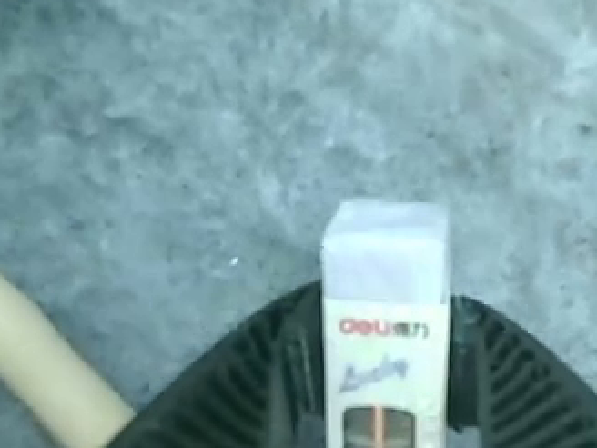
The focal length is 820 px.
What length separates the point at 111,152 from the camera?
5.22 inches

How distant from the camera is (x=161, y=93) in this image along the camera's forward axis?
0.424ft

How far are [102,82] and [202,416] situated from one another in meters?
0.056

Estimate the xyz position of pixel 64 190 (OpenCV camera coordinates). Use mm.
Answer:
(-36, -6, 135)

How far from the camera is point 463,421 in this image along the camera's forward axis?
0.114 meters

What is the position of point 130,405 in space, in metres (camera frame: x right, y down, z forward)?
(-0.027, 0.029, 0.144)

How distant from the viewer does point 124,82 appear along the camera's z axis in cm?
12.9

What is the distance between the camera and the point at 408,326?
0.109 metres

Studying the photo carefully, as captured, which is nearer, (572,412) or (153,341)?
(572,412)

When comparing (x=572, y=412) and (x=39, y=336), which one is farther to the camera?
(x=39, y=336)

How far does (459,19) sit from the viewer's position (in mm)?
121

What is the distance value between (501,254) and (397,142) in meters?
0.025

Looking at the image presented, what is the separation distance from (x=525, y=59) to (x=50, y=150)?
75 millimetres

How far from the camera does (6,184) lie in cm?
13.6

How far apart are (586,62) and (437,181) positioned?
30 millimetres

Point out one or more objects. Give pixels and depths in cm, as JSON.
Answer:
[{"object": "small white eraser", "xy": [384, 361], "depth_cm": 11.2}, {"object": "pencil", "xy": [20, 348], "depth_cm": 13.5}]

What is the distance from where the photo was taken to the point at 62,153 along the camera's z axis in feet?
0.438
